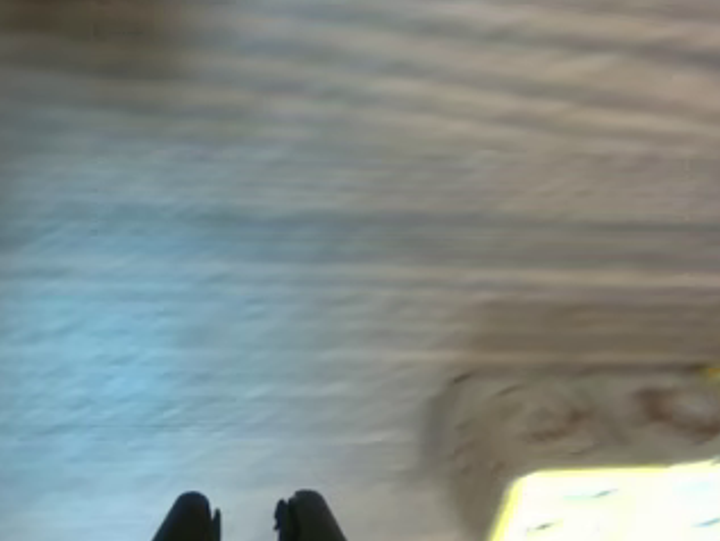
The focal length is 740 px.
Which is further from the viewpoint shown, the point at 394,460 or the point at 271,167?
the point at 394,460

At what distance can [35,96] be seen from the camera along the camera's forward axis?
0.11 m

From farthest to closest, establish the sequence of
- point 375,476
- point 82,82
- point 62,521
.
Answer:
point 375,476, point 62,521, point 82,82

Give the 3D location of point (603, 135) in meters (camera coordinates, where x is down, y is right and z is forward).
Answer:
(-0.025, 0.045, 0.147)

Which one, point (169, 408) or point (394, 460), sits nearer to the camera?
point (169, 408)

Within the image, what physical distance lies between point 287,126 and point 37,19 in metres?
0.04

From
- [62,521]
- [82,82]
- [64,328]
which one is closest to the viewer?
[82,82]

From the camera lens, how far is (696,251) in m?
0.17

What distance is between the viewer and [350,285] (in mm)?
147

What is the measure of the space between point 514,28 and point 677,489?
0.10 m

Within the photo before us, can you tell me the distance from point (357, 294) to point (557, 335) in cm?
4.9

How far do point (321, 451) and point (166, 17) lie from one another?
0.10 meters

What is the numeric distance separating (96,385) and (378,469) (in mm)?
70

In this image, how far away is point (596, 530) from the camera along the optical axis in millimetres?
157

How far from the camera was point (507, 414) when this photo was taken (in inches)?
6.47

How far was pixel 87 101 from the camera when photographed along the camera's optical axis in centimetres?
11.4

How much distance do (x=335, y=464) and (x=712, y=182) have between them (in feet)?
0.32

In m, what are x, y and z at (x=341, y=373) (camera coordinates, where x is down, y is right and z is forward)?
(0.022, -0.004, 0.158)

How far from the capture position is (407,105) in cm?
13.2

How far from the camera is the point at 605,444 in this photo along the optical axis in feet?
0.52

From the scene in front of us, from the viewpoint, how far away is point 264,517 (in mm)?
173

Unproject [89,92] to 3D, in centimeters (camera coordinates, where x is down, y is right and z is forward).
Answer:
(-2.9, -4.3, 11.4)
